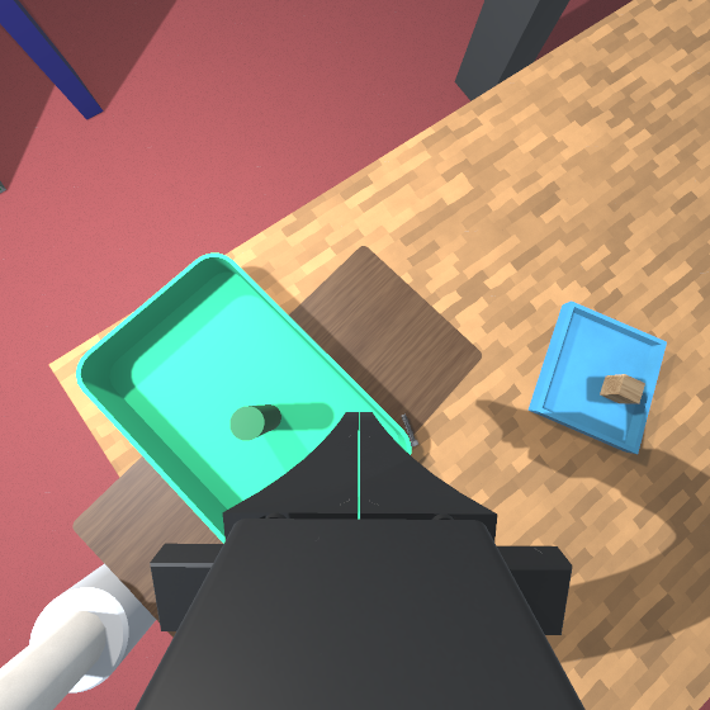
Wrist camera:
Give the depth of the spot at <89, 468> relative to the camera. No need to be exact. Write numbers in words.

ninety-three centimetres

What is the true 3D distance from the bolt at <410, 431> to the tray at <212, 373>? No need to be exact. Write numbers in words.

twenty-three centimetres

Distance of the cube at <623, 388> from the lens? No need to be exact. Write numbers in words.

thirty-five centimetres

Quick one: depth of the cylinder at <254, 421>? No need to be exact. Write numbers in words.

twenty-six centimetres

